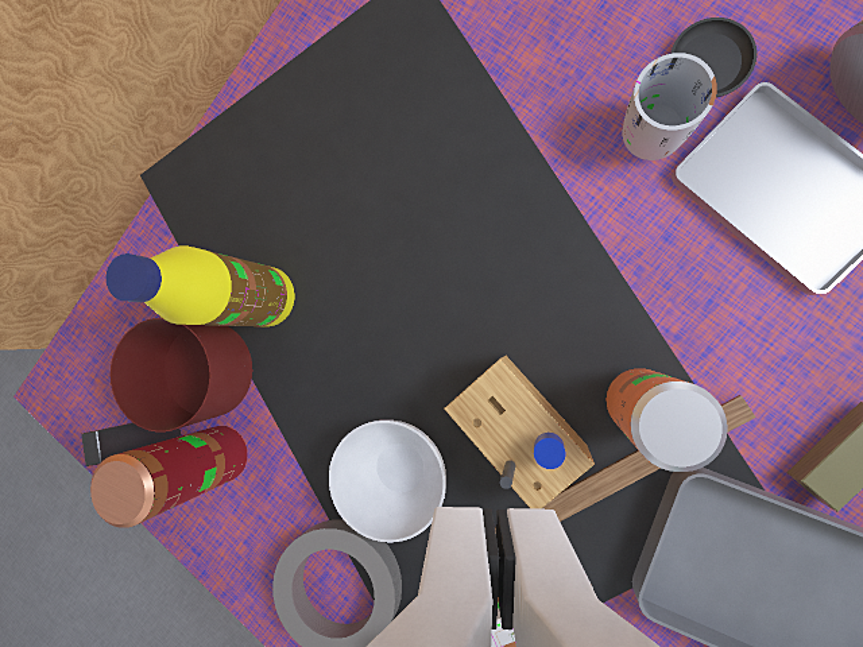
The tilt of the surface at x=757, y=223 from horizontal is 0°.
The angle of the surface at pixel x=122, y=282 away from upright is 90°.
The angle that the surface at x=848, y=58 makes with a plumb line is 0°.
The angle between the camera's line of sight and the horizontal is 78°.
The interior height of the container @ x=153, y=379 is 0.07 meters.
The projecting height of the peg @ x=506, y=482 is 0.05 meters.
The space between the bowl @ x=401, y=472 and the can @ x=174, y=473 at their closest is 0.10 meters.
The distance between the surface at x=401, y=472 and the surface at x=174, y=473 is 0.18 meters.
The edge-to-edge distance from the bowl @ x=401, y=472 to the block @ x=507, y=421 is 0.03 meters.
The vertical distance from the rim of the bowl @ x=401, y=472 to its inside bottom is 0.04 meters.
